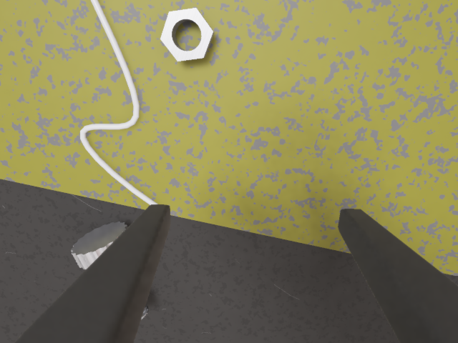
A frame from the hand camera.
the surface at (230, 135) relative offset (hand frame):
8 mm left / 1 mm up / 107 mm forward
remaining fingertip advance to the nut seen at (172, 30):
94 mm
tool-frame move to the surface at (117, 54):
75 mm left / 51 mm up / 104 mm forward
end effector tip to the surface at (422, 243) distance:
186 mm
